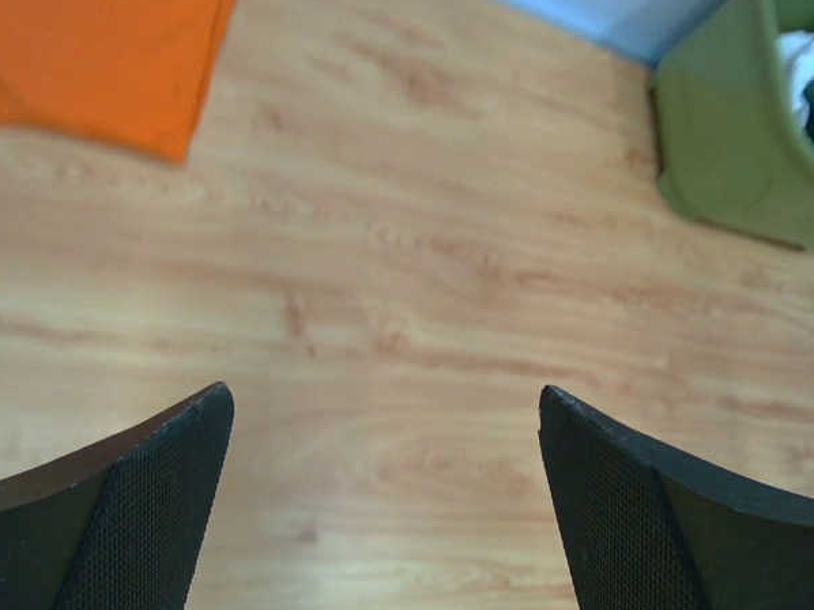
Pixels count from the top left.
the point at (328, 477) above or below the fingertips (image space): below
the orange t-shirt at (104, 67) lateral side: left
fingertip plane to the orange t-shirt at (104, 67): 31.5 cm
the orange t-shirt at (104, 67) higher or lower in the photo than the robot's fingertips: higher
